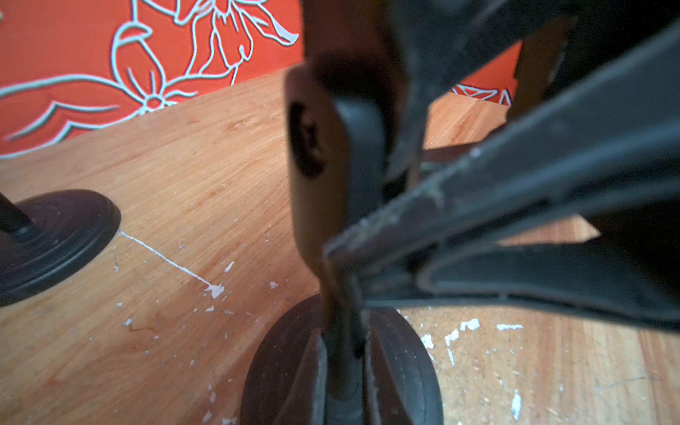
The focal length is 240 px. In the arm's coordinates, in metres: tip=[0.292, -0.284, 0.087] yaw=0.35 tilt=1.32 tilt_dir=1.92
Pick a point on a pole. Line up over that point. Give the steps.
Pole: at (344, 368)
Going straight down, the gripper lands at: (343, 394)
Error right in the image ~ 0.000 m
Error up in the image ~ -0.014 m, ignoring height (the point only appears above the landing spot because of the viewpoint)
Image right, in the arm's axes = (cos(yaw), sin(yaw)) = (cos(0.35), sin(0.35)) = (0.939, 0.343)
Image up, in the arm's axes = (-sin(yaw), cos(yaw)) = (-0.343, 0.939)
Move = error right * image right + error up * image up = 0.000 * (0.939, 0.343) + (-0.014) * (-0.343, 0.939) = (0.005, -0.013) m
Target = tip + move = (0.292, -0.284) + (0.005, -0.013) = (0.297, -0.297) m
Length of the move = sqrt(0.005**2 + (-0.013)**2) = 0.014 m
Lined up before the move (within 0.02 m)? 0.014 < 0.02, so yes
